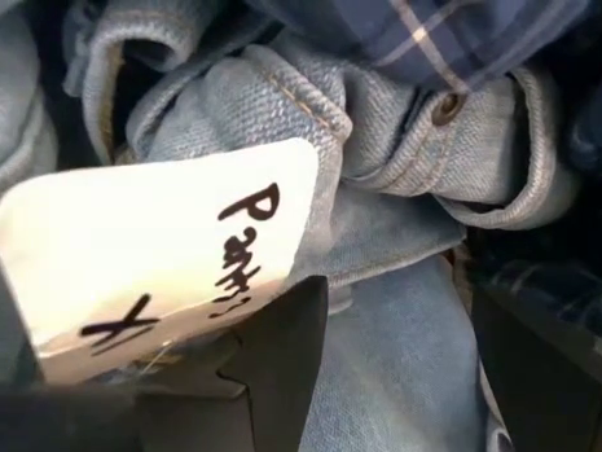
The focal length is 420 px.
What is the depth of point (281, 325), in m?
0.08
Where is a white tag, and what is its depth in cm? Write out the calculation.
Position in the image: (145, 250)
Edge pixels: (14, 295), (313, 183)
Size in pixels = √((313 − 14)² + (295 − 183)²) = 319 px
Physical size ≈ 4.2 cm
Distance = focal length × physical size ÷ size in pixels = 420 × 4.2 ÷ 319 = 5.5 cm
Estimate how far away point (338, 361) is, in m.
0.13
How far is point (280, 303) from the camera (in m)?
0.09
